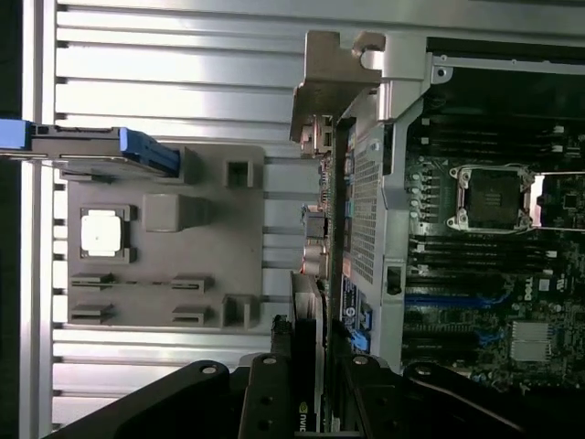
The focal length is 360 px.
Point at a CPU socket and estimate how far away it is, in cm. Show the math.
Location: (492, 192)
Edges: (457, 197), (529, 201)
Size in pixels = √((529 - 457)² + (201 - 197)²) = 72 px
True size ≈ 8.1 cm
Depth = focal length · true size / size in pixels = 360 · 8.1 / 72 = 40.5 cm
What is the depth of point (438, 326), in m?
0.406
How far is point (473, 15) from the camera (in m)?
0.408
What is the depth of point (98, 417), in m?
0.076
